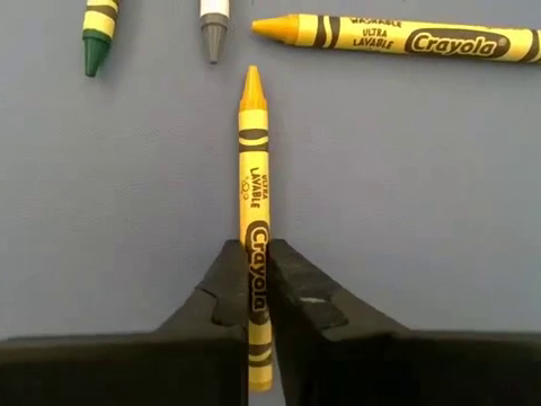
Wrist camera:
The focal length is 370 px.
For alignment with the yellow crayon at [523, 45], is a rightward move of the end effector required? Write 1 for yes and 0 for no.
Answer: 1
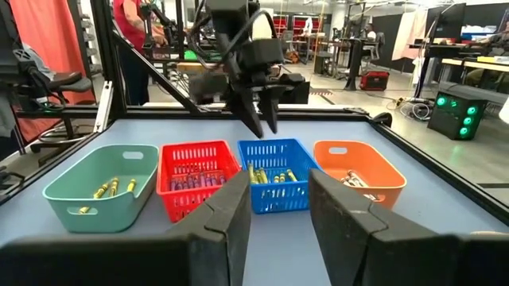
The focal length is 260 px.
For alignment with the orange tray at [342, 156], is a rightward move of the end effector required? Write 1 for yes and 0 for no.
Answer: 1
